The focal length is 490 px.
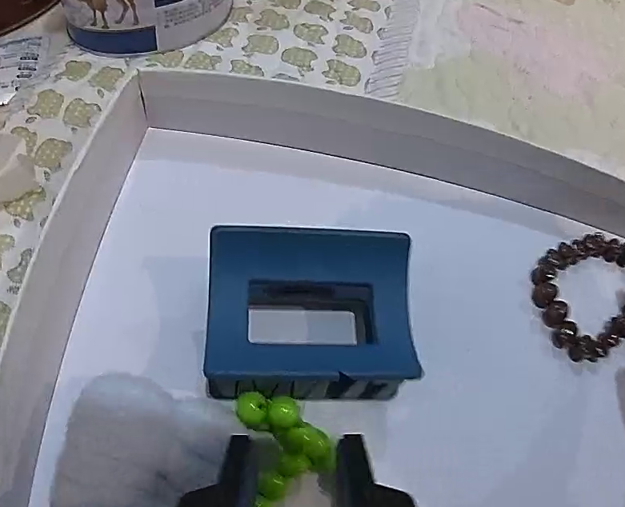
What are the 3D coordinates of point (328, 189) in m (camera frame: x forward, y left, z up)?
(0.202, -0.007, 0.027)

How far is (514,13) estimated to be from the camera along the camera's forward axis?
0.32 m

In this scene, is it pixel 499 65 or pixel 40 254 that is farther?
pixel 499 65

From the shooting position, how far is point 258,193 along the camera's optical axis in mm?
196

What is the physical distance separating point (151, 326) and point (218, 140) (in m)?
0.09

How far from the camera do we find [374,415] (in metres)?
0.16

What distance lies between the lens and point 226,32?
0.25m

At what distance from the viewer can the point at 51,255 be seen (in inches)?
5.66

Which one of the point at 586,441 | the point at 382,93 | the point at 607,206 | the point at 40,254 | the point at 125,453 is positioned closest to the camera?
the point at 125,453

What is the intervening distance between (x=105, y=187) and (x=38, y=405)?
8.4 cm

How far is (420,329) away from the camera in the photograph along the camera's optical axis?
0.579ft

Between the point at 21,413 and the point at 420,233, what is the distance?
16.1cm

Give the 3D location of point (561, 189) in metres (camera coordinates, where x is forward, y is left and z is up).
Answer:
(0.206, -0.114, 0.033)

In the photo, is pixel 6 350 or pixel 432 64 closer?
pixel 6 350

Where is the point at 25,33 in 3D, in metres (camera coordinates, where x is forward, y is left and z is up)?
(0.239, 0.169, 0.139)

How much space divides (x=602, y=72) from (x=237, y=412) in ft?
1.13

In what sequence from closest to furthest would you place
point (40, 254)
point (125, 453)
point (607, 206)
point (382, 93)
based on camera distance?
point (125, 453) < point (40, 254) < point (607, 206) < point (382, 93)

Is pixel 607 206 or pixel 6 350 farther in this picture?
pixel 607 206

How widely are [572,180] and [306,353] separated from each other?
151 millimetres

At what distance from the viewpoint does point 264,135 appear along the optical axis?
206 millimetres

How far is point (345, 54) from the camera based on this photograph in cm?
25.4

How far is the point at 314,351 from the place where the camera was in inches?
5.45

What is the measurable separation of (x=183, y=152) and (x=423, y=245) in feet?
0.35
